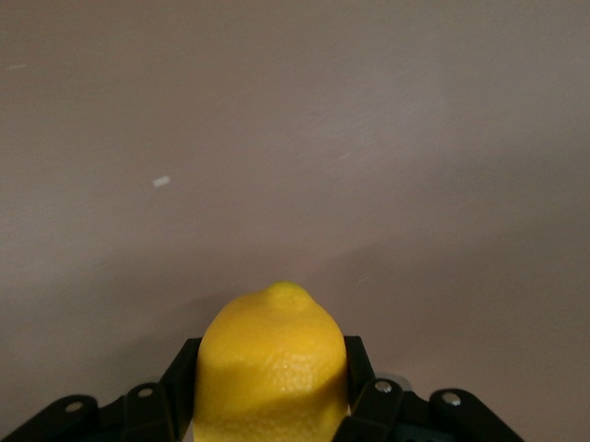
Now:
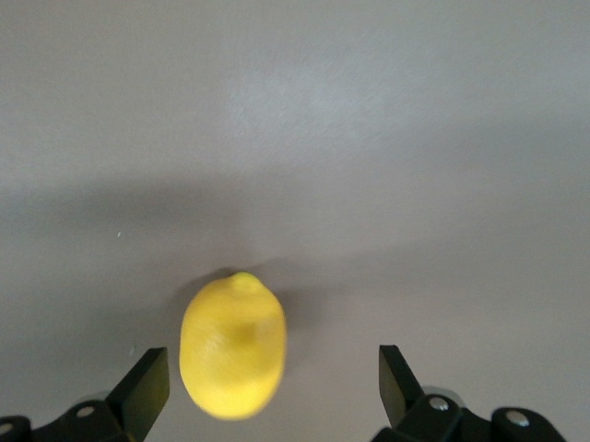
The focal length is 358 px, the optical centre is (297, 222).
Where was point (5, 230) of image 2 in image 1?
[243, 167]
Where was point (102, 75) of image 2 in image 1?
[323, 12]
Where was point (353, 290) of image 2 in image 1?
[569, 196]
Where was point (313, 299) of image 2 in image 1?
[531, 210]
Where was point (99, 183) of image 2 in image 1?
[324, 112]
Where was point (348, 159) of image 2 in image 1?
[547, 63]
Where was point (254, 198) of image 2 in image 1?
[465, 111]
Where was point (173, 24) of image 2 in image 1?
out of view
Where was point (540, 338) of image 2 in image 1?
out of view
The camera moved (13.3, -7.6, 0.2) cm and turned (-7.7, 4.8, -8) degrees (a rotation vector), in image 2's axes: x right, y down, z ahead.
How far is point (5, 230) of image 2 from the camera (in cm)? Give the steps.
Same point in image 1: (243, 167)
Lens distortion: small
Corrected for the turn = (243, 167) rotated by (7.7, -4.8, 8) degrees = (222, 106)
Shift in x = 222 - 5 = 217 px
Pixels from centre = 222 - 297 = -75 px
Depth = (focal length * move right - pixels from centre * move ahead) / shift = (358 * 13.3 - (-75) * 0.2) / 217 = (4761.4 - (-15)) / 217 = 4776.4 / 217 = 22.0 cm
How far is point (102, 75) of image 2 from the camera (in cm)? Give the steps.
Same point in image 1: (323, 12)
Lens distortion: small
Corrected for the turn = (323, 12) rotated by (7.7, -4.8, 8) degrees = (329, -53)
Shift in x = 329 - 102 = 227 px
Pixels from centre = 329 - 297 = 32 px
Depth = (focal length * move right - pixels from centre * move ahead) / shift = (358 * 13.3 - 32 * 0.2) / 227 = (4761.4 - 6.4) / 227 = 4755 / 227 = 20.9 cm
